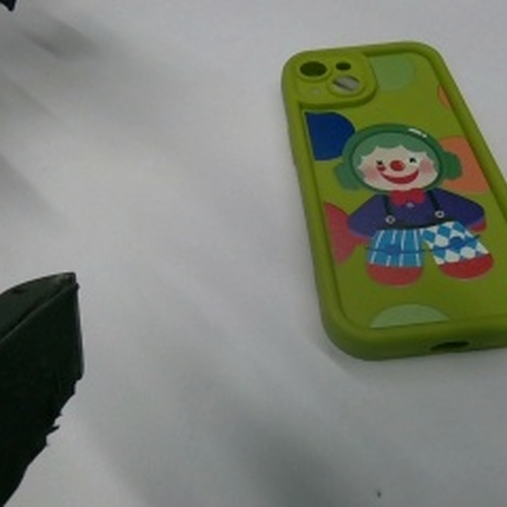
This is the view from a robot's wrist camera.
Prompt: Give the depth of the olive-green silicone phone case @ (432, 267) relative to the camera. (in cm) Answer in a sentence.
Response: From the viewpoint of this photo, the olive-green silicone phone case @ (432, 267) is 15.3 cm away.

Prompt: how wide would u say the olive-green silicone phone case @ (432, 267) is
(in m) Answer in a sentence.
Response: A gripper closing on the olive-green silicone phone case @ (432, 267) needs an opening of about 0.075 m.

